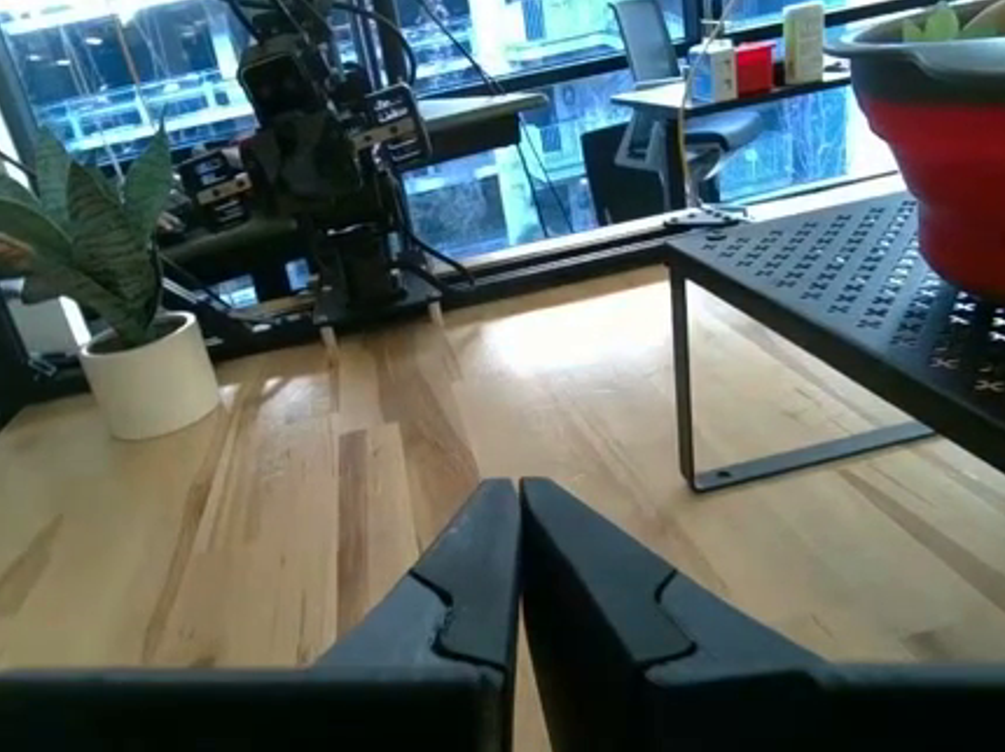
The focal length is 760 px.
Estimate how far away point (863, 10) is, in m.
3.458
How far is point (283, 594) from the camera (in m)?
0.388
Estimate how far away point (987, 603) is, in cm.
29.7
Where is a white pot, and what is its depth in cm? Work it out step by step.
Pixel: (150, 381)
Edge pixels: (97, 395), (207, 358)
Size in pixels = √((207 - 97)² + (395 - 358)²) = 116 px
Actual size ≈ 9.0 cm
Distance from the camera = focal length · actual size / size in pixels = 760 · 9.0 / 116 = 59.0 cm
